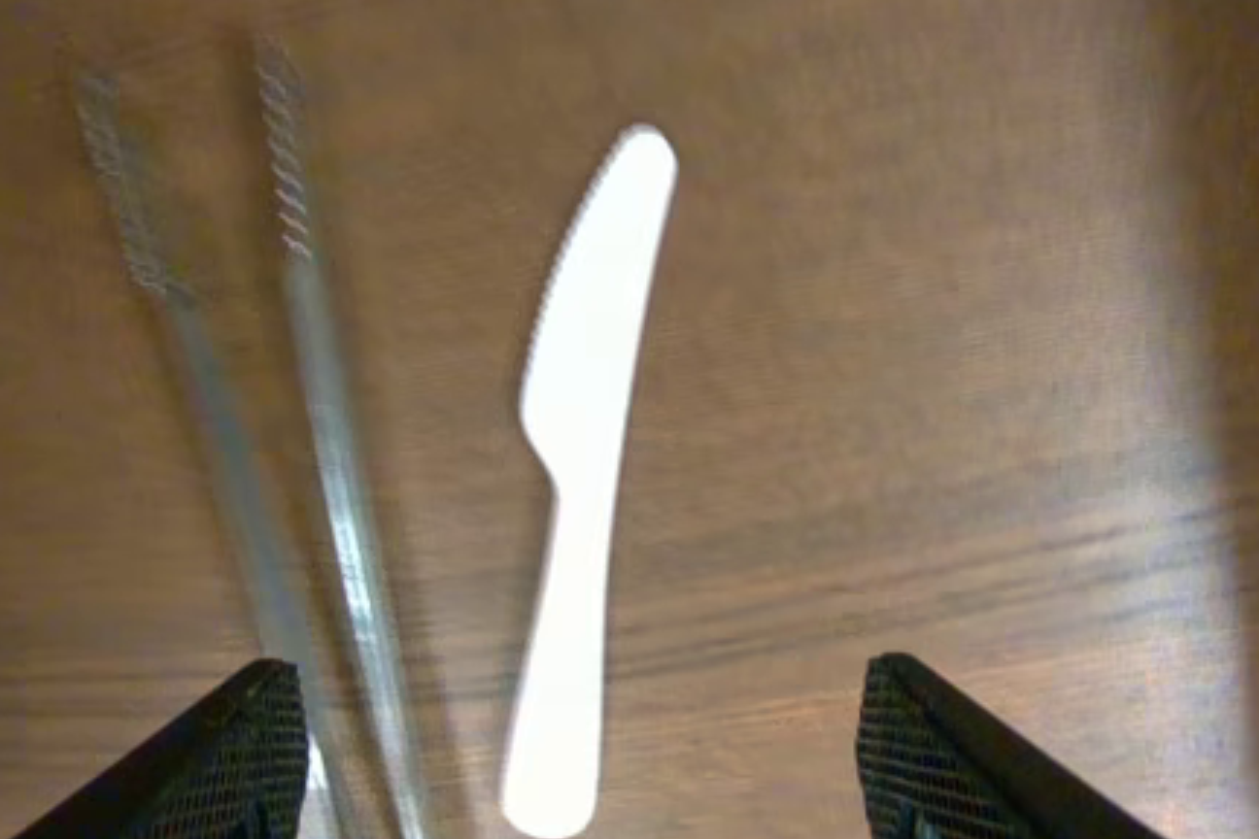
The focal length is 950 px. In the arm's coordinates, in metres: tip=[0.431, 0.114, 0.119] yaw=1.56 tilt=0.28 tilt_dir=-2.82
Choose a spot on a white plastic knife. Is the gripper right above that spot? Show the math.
White plastic knife: pixel (581, 356)
Spot straight below the gripper: (635, 411)
Gap right in the image ~ -0.012 m
Gap up in the image ~ 0.013 m
Image right, in the arm's axes = (cos(yaw), sin(yaw)) = (cos(1.56), sin(1.56)) = (0.011, 1.000)
Image up, in the arm's axes = (-sin(yaw), cos(yaw)) = (-1.000, 0.011)
Move = gap right * image right + gap up * image up = -0.012 * (0.011, 1.000) + 0.013 * (-1.000, 0.011) = (-0.013, -0.012) m
Target = tip + move = (0.431, 0.114) + (-0.013, -0.012) = (0.418, 0.102) m
Length of the move = sqrt((-0.013)**2 + (-0.012)**2) = 0.018 m
Lined up (within 0.02 m)? 0.018 < 0.02, so yes
